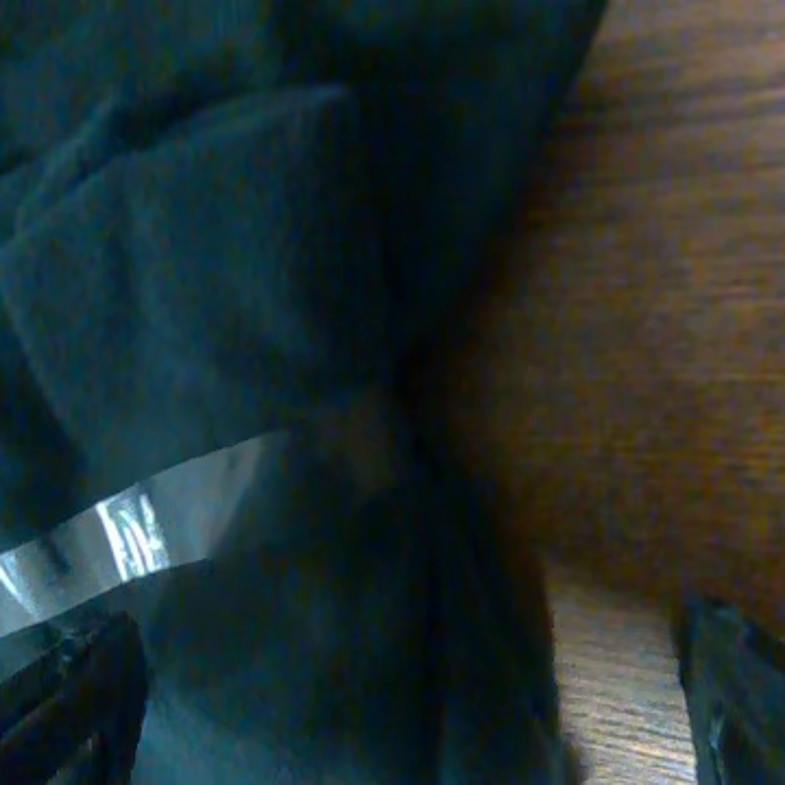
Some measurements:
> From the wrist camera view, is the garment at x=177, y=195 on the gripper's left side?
yep
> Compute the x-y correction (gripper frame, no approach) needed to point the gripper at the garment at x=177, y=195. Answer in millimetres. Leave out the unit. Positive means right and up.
(-27, 56)
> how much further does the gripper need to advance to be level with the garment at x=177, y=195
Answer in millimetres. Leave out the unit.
23
